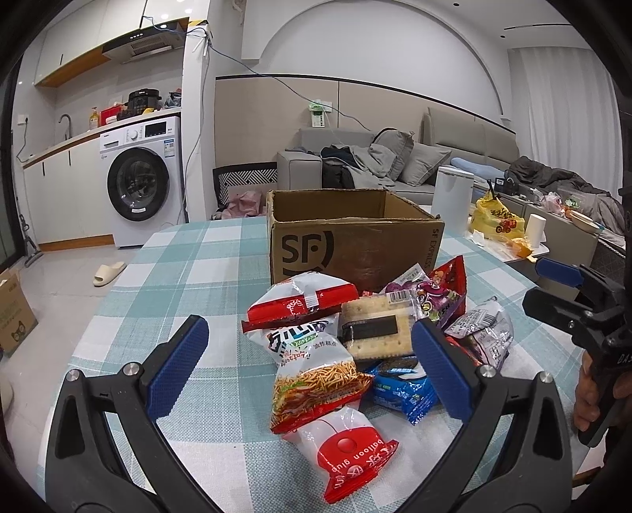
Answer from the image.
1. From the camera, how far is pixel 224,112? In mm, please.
Around 1687 mm
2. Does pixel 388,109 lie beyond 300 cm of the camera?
No
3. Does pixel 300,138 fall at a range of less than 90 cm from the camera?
No
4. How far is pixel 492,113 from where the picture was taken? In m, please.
Around 2.070 m
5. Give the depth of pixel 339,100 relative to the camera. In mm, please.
Around 1804 mm
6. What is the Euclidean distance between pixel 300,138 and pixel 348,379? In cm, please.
Around 195.8 cm
